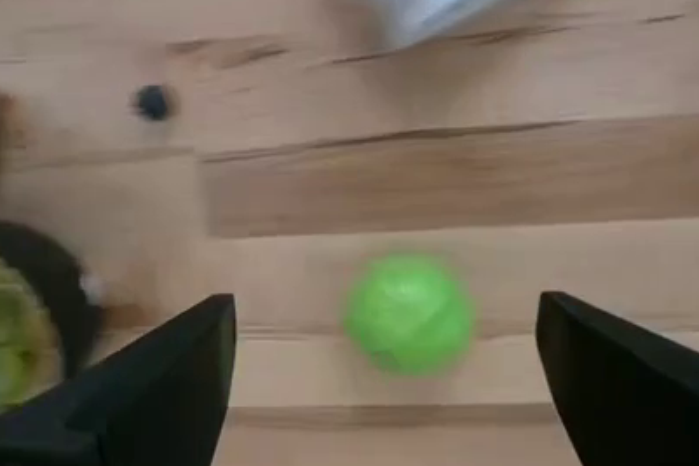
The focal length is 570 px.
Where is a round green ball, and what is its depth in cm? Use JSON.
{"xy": [408, 315], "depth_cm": 22.3}
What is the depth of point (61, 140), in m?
0.259
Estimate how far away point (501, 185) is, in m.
0.246
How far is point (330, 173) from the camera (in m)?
0.252
